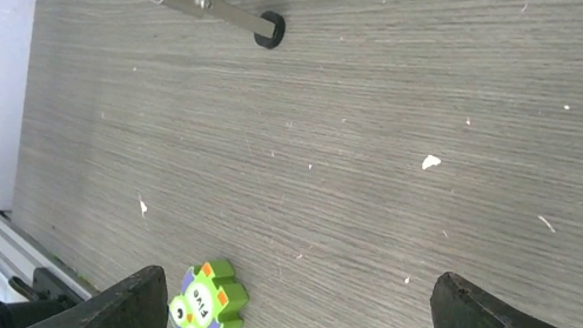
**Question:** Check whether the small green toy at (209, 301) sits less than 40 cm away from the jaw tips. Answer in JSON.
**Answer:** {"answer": true}

